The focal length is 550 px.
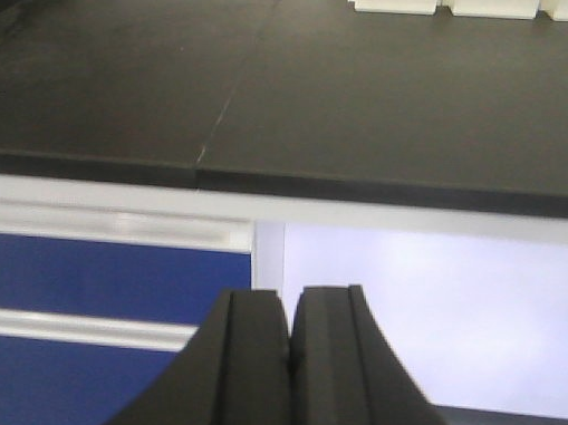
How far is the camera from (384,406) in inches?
3.25

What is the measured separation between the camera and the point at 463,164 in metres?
0.485

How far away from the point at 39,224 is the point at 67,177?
81mm

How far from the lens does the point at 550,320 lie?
3.160 feet

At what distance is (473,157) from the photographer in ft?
1.624

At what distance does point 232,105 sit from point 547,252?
60.2 cm

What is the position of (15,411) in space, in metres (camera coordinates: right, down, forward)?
(-0.340, 0.251, 0.717)

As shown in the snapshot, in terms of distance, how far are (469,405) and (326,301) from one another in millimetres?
1124

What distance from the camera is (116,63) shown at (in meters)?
0.674

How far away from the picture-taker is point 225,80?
63.4 cm

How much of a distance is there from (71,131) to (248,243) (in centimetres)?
19.9

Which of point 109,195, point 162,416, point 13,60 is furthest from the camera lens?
point 13,60

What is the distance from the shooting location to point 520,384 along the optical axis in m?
1.059

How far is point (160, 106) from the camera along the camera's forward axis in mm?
576

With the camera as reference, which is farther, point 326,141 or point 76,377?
point 76,377

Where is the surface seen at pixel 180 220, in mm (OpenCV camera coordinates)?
(-99, 7, 528)

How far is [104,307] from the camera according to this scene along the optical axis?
1.991 ft

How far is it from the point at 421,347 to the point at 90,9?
0.818 metres

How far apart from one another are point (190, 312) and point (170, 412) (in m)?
0.530

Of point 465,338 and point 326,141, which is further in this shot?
point 465,338

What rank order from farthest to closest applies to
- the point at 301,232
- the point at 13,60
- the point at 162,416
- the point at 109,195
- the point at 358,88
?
the point at 301,232 → the point at 13,60 → the point at 358,88 → the point at 109,195 → the point at 162,416

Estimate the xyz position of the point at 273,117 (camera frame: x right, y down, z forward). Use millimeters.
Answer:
(-10, -97, 557)

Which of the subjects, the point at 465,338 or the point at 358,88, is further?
the point at 465,338
